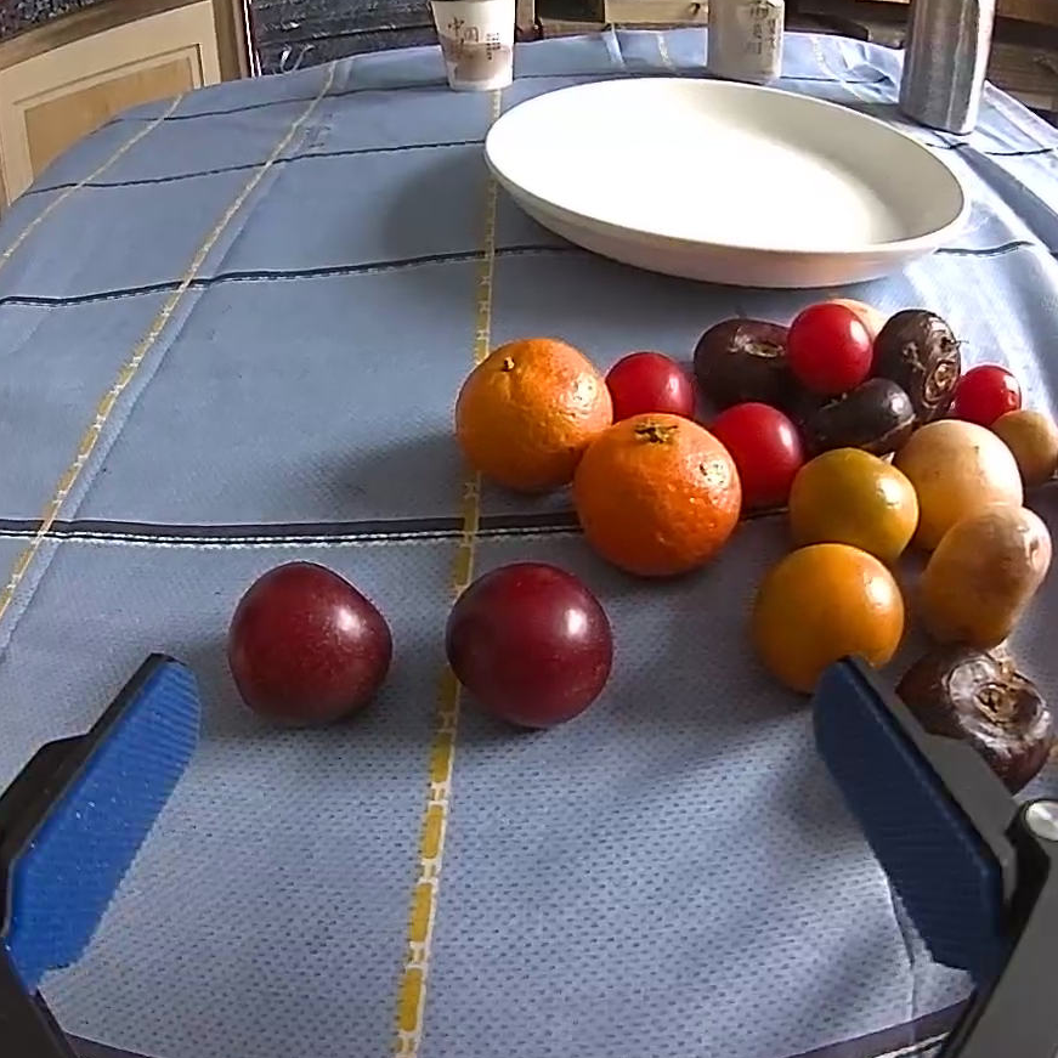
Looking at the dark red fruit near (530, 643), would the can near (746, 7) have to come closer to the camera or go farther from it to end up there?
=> closer
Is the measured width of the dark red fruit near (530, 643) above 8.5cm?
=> no
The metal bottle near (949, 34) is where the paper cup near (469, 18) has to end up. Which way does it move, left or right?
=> right
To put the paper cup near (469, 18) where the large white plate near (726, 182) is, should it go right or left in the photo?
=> right
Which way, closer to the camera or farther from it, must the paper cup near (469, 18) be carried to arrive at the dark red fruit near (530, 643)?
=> closer
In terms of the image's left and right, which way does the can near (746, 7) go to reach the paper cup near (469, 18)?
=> left
